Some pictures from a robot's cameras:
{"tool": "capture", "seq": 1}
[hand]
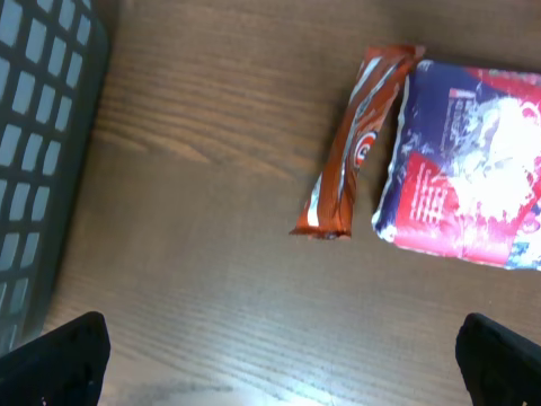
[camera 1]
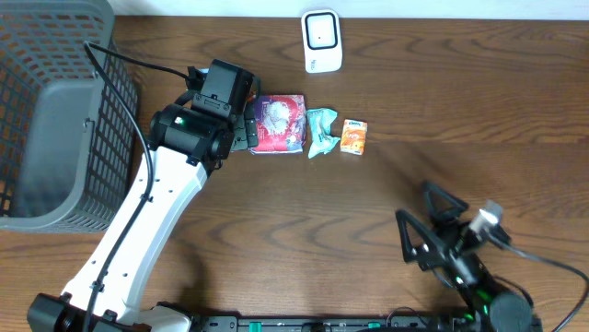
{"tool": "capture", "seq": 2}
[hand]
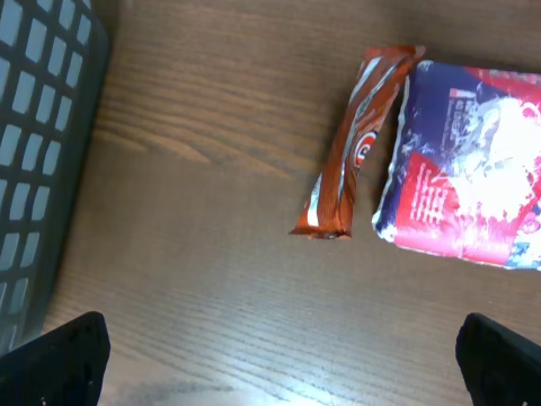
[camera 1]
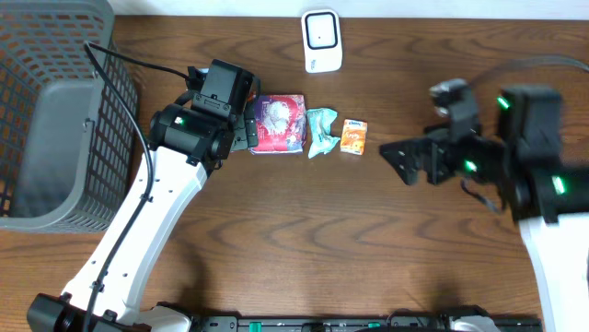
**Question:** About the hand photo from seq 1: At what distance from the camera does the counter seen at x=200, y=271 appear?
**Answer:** Roughly 32.3cm.

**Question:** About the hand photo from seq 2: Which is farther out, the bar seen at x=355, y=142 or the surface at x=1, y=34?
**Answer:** The bar seen at x=355, y=142 is the more distant one.

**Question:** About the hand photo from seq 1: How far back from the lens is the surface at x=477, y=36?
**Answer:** Somewhere near 30.5cm.

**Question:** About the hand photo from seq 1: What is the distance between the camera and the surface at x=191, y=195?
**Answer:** About 33.1cm from the camera.

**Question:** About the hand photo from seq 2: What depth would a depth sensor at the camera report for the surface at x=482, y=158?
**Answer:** 23.6cm.

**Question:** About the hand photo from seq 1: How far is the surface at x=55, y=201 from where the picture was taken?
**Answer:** That's 31.3cm.

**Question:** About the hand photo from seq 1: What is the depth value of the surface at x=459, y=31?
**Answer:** 30.8cm.

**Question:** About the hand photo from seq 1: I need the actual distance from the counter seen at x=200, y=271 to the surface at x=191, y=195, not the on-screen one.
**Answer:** Roughly 6.7cm in a straight line.

